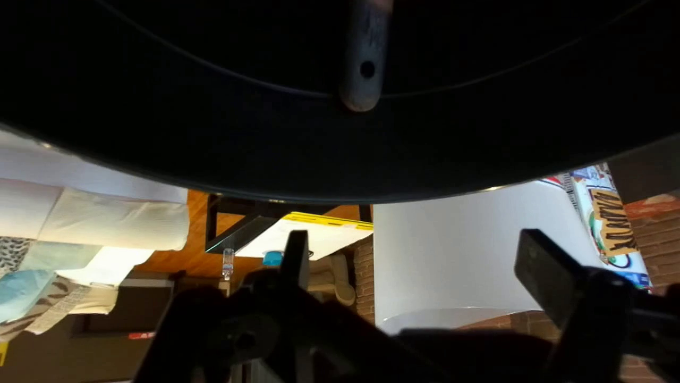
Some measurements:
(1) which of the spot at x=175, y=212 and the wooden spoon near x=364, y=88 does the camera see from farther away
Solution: spot at x=175, y=212
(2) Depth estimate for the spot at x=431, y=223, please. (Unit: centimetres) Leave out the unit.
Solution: 34.5
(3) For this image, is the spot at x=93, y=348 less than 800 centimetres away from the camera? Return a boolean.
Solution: true
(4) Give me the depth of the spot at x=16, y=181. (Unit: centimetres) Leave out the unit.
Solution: 132.0
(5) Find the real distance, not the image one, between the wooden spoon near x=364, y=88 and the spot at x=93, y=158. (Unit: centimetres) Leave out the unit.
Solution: 13.0
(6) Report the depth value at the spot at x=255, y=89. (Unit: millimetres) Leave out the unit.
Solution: 204
